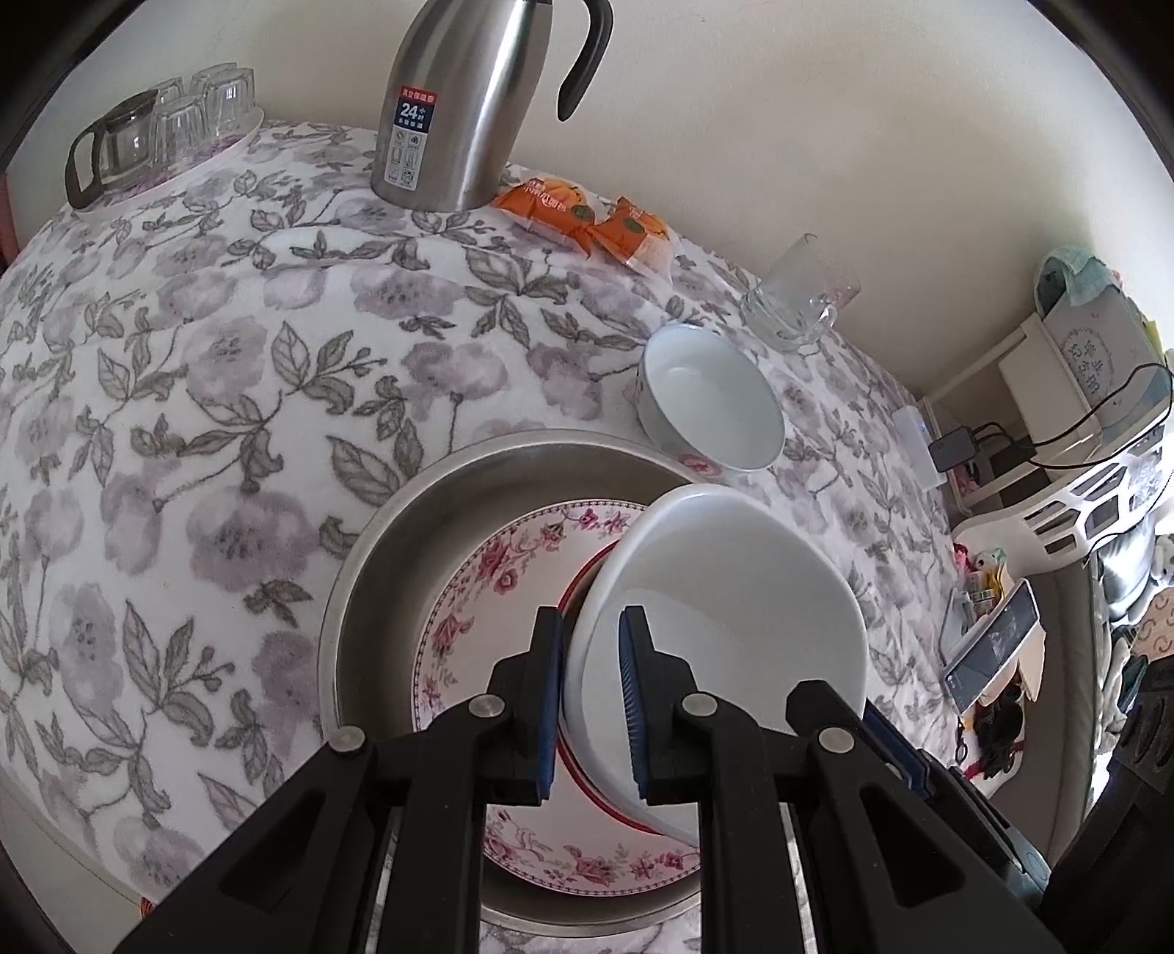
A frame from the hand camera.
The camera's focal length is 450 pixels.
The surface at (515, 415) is zero centimetres above the work surface.
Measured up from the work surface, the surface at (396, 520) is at five centimetres.
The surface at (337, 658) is five centimetres above the work surface.
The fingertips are ten centimetres off the work surface.
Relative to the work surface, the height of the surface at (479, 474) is five centimetres.
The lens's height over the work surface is twenty-two centimetres.
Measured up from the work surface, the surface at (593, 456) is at five centimetres.
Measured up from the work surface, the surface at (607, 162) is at three centimetres.
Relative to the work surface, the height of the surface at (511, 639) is three centimetres.
